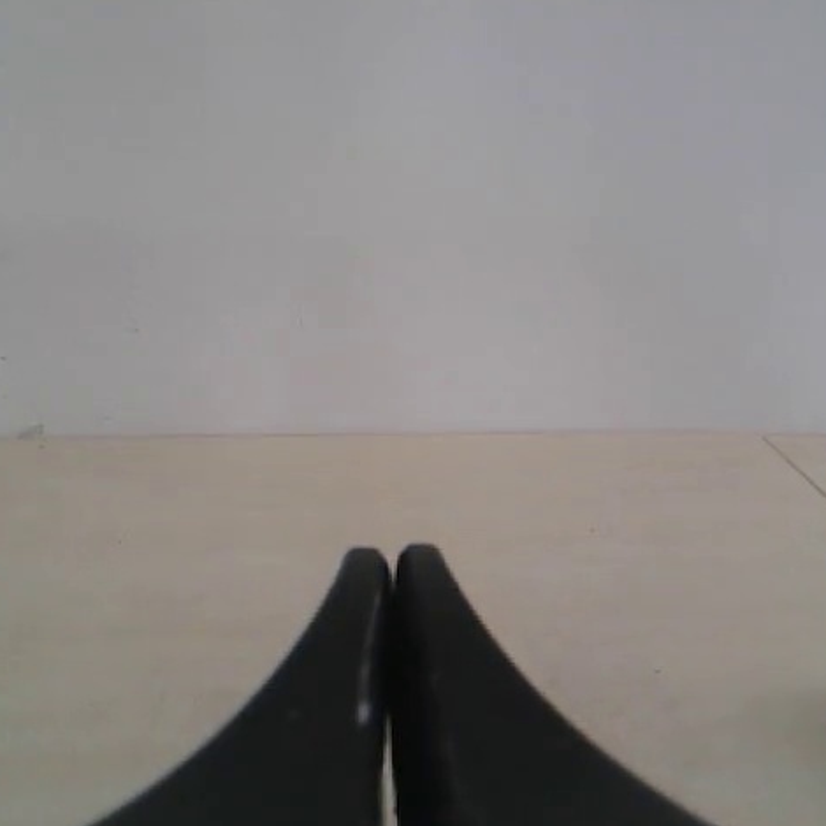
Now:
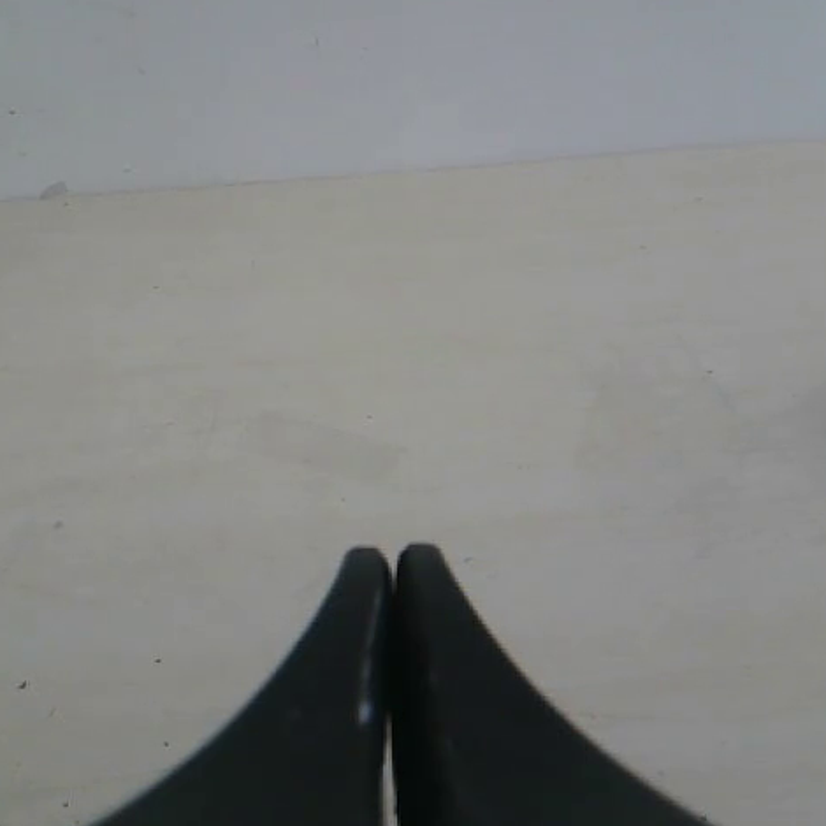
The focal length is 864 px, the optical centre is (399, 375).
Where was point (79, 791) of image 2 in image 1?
out of view
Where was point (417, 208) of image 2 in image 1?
[381, 473]
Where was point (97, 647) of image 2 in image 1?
out of view
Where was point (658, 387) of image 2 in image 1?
[606, 685]
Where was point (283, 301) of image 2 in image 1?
[244, 564]
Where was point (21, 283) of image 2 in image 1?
out of view
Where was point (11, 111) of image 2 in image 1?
[3, 358]
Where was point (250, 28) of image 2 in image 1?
[239, 303]
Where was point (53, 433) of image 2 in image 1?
out of view
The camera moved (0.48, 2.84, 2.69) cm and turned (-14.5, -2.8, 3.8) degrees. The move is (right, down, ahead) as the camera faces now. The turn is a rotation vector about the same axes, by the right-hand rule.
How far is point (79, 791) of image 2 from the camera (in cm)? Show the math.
In image 1: out of view, so can't triangulate
Depth: about 27.3 cm
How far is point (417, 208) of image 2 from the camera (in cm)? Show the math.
In image 1: (381, 473)
Lens distortion: small
Corrected for the turn = (381, 473) rotated by (14.5, 2.8, -3.8) degrees = (423, 253)
Disparity in y = 253 - 208 = 45 px
Pixels from centre = 253 - 375 = -122 px
Depth = (focal length * move down - pixels from centre * move ahead) / disparity = (864 * 2.84 - (-122) * 2.69) / 45 = (2453.76 - (-328.18)) / 45 = 2781.94 / 45 = 61.8 cm
